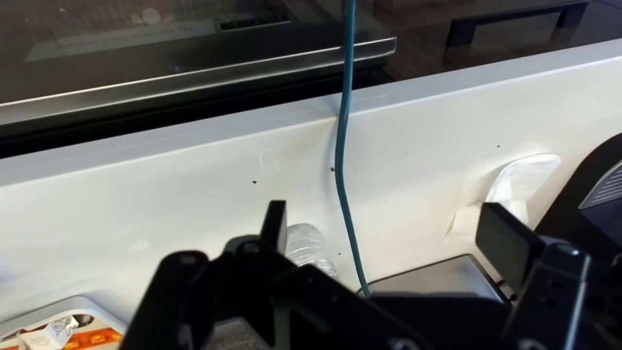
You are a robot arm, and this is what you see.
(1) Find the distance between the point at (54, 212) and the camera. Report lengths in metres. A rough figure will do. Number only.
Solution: 0.30
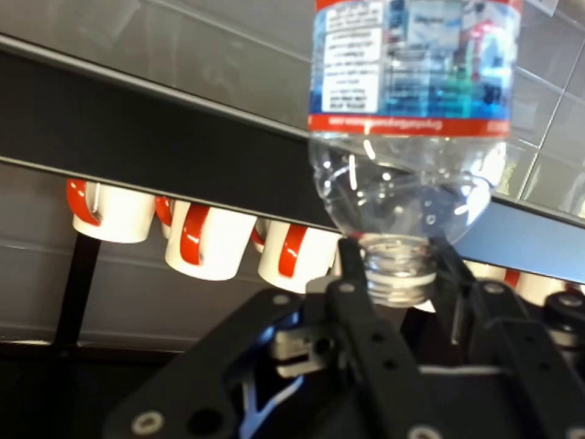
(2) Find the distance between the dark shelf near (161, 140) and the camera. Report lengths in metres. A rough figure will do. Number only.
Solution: 0.24
